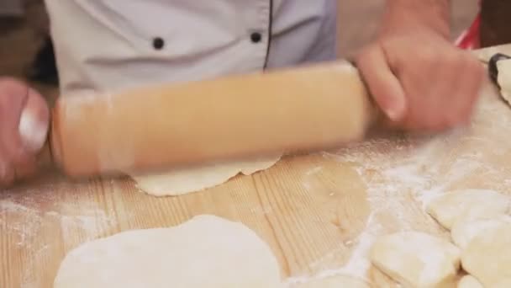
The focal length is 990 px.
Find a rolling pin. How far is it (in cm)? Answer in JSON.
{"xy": [210, 120], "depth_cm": 78.3}
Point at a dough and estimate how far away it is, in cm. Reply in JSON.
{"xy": [197, 176], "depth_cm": 81.0}
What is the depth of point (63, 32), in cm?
88.9
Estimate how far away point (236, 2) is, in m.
0.862
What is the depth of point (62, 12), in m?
0.882
